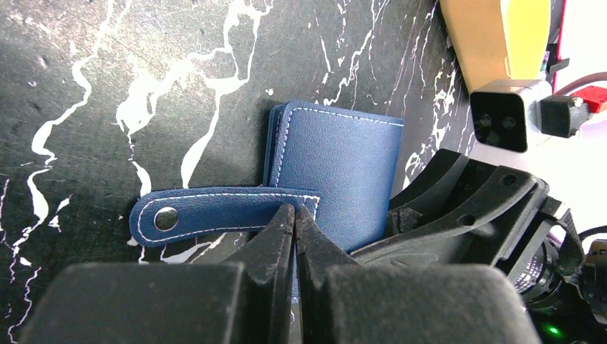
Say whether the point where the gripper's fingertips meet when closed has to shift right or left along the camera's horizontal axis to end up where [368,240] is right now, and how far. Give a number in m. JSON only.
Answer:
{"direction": "right", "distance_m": 0.041}

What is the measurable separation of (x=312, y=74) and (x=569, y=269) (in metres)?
0.21

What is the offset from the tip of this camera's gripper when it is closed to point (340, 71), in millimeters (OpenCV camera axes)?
(26, -76, 24)

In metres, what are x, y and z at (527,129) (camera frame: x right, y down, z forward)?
(0.141, -0.028, 0.188)

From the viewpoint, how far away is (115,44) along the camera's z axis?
0.10 metres

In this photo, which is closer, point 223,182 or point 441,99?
point 223,182

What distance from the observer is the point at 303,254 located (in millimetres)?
88

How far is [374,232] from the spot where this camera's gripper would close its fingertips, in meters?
0.05

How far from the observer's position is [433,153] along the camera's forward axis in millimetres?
288

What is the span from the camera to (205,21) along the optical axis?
115mm

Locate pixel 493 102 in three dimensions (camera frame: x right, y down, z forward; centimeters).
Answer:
(12.8, -4.7, 20.0)

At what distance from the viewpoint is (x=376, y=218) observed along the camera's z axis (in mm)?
170

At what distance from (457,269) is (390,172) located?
0.456 feet

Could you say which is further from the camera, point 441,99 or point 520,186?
point 441,99

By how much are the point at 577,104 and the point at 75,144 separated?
248mm

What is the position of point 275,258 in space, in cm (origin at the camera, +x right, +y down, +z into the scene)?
(-0.6, 2.3, 8.4)

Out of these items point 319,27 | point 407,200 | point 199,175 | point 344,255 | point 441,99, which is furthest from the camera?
point 441,99

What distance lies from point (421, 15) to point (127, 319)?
251mm

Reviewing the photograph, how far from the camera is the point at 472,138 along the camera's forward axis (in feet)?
1.17

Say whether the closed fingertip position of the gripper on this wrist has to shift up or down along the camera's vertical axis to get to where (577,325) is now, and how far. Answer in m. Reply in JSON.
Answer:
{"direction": "down", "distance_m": 0.089}

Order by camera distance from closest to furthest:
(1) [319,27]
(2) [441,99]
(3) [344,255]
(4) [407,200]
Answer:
(3) [344,255]
(1) [319,27]
(4) [407,200]
(2) [441,99]

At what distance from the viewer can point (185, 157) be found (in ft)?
0.40

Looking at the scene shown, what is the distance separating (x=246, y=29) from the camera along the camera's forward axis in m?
0.13

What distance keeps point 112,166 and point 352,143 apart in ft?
0.34

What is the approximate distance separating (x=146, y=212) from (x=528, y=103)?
0.21 m

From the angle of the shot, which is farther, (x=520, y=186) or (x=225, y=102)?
(x=520, y=186)

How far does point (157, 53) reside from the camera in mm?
106
